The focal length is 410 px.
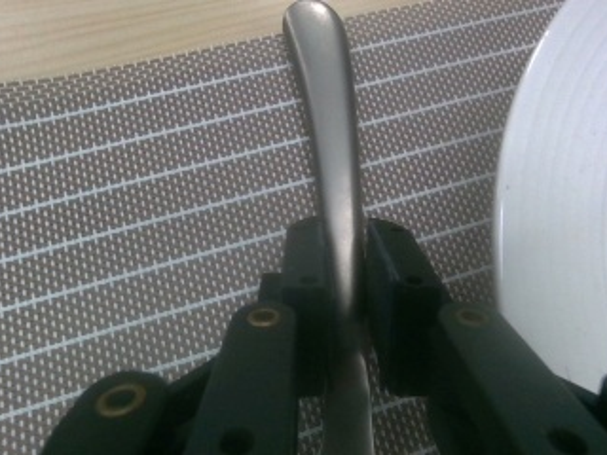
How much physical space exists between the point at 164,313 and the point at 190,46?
8.4cm

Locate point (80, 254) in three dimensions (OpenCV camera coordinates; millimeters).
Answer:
(-58, 7, 107)

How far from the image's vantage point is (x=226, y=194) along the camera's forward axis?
0.114m

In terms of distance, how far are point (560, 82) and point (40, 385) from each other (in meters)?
0.140

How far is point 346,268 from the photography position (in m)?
0.093

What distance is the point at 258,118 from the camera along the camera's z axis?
120mm

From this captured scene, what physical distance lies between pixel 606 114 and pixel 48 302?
0.466 feet

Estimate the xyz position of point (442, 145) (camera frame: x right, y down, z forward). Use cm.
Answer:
(4.1, -2.4, 12.2)

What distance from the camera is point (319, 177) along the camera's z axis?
102 mm

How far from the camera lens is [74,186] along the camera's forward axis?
11.1 centimetres

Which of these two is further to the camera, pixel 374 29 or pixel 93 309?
pixel 374 29

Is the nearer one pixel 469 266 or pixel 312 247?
pixel 312 247

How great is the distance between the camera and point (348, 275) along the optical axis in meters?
0.093

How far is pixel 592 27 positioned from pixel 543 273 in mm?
61

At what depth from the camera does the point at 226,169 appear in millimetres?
116

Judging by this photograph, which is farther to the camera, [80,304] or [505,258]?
[80,304]

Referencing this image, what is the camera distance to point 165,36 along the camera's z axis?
0.131 metres

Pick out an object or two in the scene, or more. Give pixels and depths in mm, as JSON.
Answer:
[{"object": "brown striped placemat", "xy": [112, 211], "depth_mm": 110}, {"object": "metal utensil handle", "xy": [334, 124], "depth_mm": 105}]
